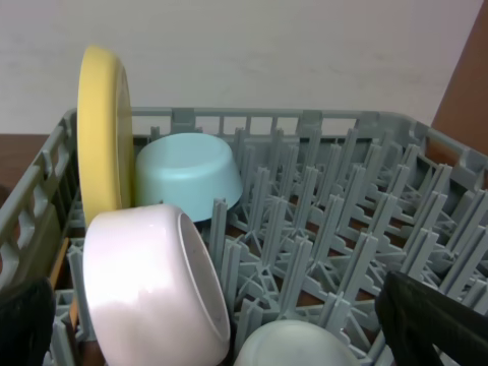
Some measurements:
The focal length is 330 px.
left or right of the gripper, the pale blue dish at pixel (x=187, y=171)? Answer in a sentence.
With the gripper as reference, the pale blue dish at pixel (x=187, y=171) sits to the left.
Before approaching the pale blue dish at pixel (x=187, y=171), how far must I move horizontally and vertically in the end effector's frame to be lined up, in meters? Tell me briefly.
Shift 0.022 m left and 0.045 m down.
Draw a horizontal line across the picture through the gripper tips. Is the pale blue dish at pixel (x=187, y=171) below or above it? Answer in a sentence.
The pale blue dish at pixel (x=187, y=171) appears above the gripper tips in the picture.
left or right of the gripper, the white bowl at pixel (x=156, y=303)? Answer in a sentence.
With the gripper as reference, the white bowl at pixel (x=156, y=303) sits to the left.
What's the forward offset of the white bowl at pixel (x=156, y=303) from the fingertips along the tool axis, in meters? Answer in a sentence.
Moving straight along its axis, the tool tip reaches the level of the white bowl at pixel (x=156, y=303) after 0.045 m.
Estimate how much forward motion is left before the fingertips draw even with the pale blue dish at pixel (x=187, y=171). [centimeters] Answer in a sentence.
The approach-axis offset between the TCP and the pale blue dish at pixel (x=187, y=171) is 20.5 cm.
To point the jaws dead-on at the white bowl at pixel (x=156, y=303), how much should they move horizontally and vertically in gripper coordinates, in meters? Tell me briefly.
Move 0.026 m left and 0.046 m down.
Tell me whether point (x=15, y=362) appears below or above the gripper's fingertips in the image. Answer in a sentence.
In the image, point (x=15, y=362) is below the gripper's fingertips.
